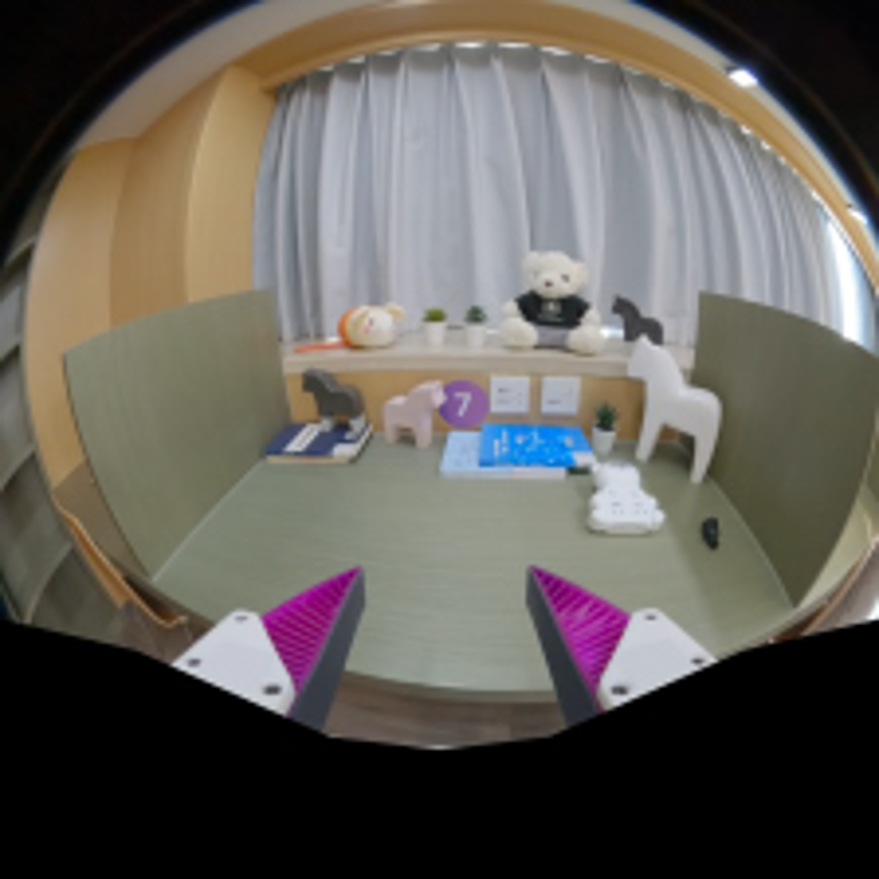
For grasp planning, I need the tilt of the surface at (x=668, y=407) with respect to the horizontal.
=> 88°
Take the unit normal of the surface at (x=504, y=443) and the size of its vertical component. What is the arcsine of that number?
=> 90°
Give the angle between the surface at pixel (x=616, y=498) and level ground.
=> 10°
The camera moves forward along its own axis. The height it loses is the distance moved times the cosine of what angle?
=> 63°
